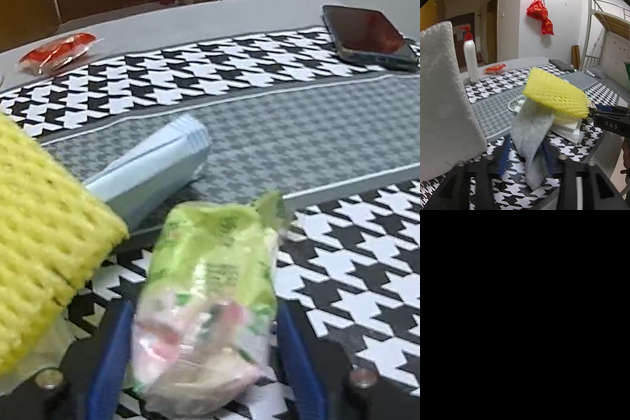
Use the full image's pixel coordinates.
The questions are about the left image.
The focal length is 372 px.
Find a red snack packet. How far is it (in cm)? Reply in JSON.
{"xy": [59, 51], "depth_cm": 32.0}
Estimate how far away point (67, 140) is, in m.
0.24
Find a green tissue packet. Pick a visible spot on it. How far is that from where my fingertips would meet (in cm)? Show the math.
Where the fingertips would meet: at (207, 314), depth ≈ 12.9 cm
Green tissue packet: at (211, 284), depth ≈ 11.1 cm
Forward = object depth − fingertip depth = 11.1 − 12.9 = -1.8 cm
Right of the fingertips ≈ 0.1 cm
Down from the fingertips ≈ -1.4 cm
Distance = √(forward² + right² + down²) = √((-1.8)² + 0.1² + (-1.4)²) = 2.3 cm
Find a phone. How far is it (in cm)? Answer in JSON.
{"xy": [371, 36], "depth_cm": 30.7}
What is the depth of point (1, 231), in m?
0.10
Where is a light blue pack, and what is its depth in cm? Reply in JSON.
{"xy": [156, 164], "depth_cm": 15.0}
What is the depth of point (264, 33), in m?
0.35
